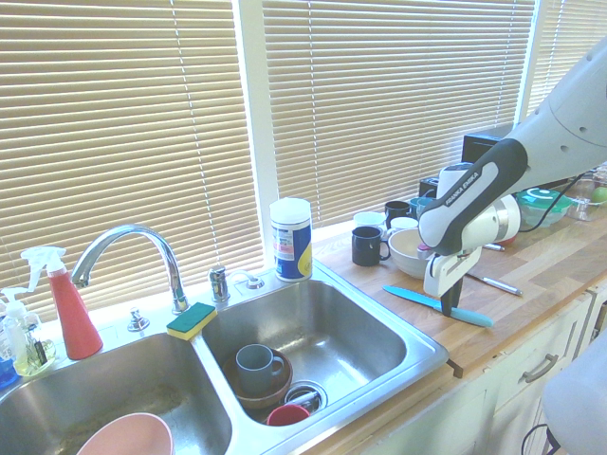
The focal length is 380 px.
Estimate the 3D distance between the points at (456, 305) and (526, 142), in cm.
48.7
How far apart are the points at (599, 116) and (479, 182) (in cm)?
16.0
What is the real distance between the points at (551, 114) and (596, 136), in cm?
5.6
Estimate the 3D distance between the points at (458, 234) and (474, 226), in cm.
3.8
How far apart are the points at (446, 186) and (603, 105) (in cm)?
33.0
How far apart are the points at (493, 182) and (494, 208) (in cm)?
13.9
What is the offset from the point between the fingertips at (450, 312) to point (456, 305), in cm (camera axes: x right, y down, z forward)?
1.4, -1.6, -0.3
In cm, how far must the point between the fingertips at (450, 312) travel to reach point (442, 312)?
2.6
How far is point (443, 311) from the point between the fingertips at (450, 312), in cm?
2.8
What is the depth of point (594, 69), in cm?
40.3
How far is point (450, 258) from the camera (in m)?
0.767
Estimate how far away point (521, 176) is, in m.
0.498
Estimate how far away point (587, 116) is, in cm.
42.1
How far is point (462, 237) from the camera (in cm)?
62.5
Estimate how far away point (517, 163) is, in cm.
49.0
